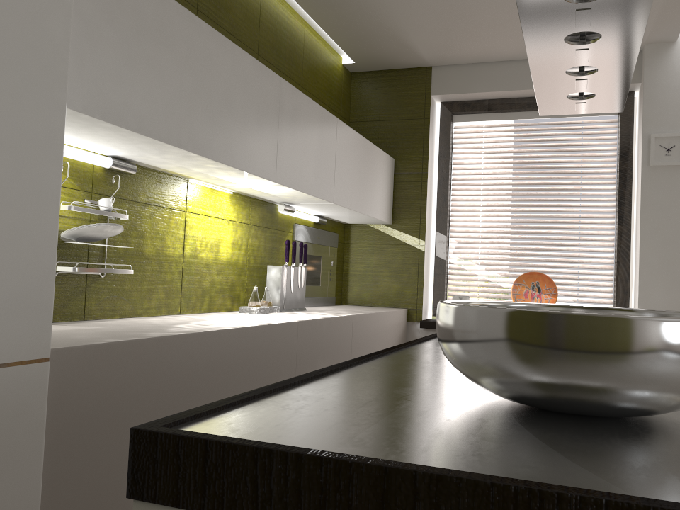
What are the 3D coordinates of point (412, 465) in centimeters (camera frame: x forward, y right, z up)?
(41, 5, -14)

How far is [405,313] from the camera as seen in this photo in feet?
13.1

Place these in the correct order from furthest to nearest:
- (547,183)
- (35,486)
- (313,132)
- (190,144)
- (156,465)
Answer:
(547,183) > (313,132) > (190,144) > (35,486) > (156,465)

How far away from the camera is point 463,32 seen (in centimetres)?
351

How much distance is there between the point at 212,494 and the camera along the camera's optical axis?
456mm

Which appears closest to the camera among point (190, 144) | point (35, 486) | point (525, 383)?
point (525, 383)

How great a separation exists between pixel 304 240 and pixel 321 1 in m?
1.28

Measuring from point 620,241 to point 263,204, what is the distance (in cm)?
218

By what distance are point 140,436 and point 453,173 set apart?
12.8ft

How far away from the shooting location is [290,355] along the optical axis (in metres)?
2.39

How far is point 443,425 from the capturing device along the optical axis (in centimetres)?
56

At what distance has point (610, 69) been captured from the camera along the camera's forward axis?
2.06 m

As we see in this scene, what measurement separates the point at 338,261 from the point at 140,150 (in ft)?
7.49

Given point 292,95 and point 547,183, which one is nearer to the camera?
point 292,95

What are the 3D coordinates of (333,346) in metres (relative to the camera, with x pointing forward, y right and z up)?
(2.83, -0.03, -0.41)

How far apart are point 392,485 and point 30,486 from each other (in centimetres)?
112

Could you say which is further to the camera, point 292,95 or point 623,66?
point 292,95

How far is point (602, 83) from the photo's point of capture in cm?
220

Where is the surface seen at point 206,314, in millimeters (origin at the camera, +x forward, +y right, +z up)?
(2633, -558, -247)

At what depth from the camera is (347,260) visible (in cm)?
423

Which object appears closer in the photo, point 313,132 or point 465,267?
point 313,132

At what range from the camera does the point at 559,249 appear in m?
3.94

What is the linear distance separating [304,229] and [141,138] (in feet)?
6.03
